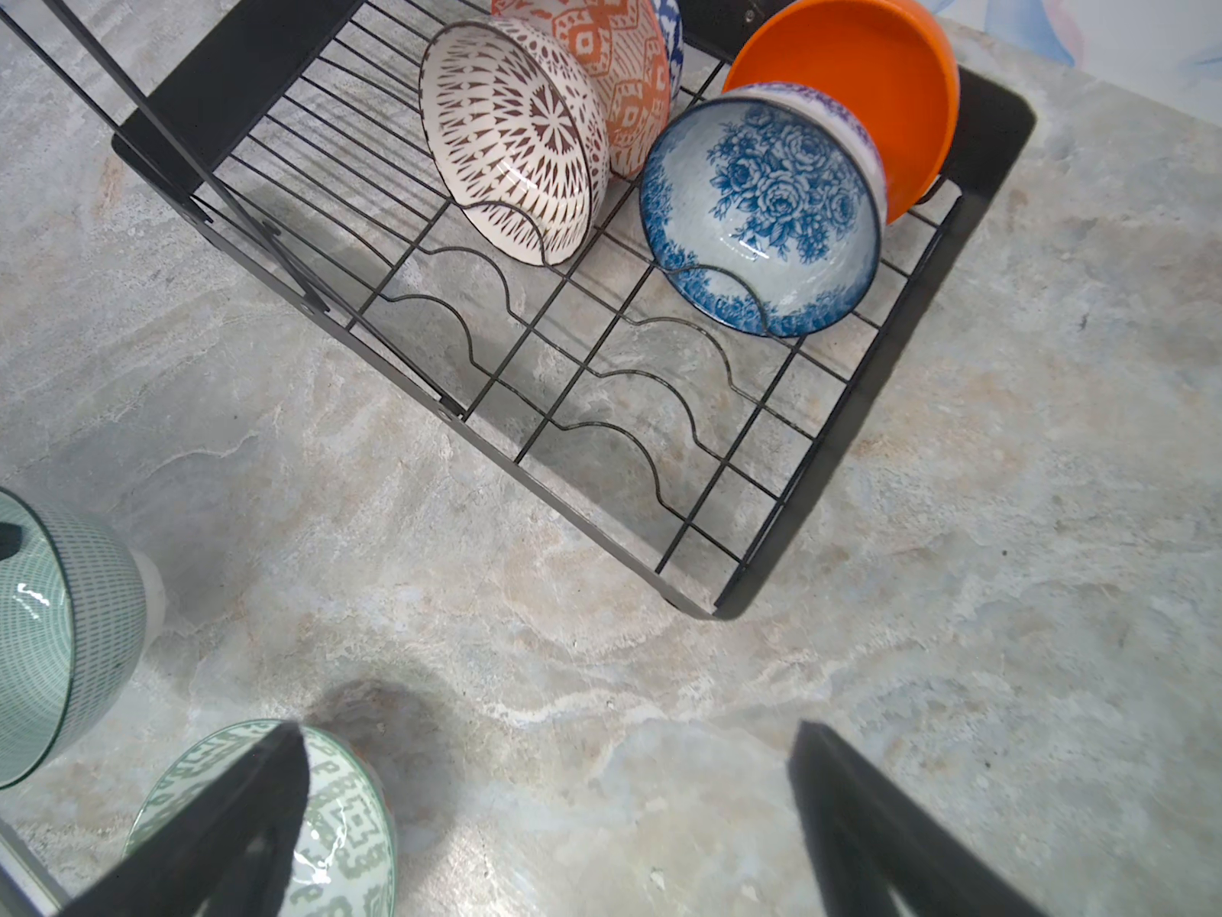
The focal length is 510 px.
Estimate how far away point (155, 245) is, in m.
0.355
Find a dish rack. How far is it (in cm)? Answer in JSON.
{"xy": [674, 428], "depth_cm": 29.6}
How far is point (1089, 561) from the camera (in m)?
0.264
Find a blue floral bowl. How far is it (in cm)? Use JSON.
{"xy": [760, 199], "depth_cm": 27.8}
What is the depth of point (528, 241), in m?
0.314
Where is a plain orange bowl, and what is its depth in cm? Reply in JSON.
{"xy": [867, 52], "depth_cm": 23.6}
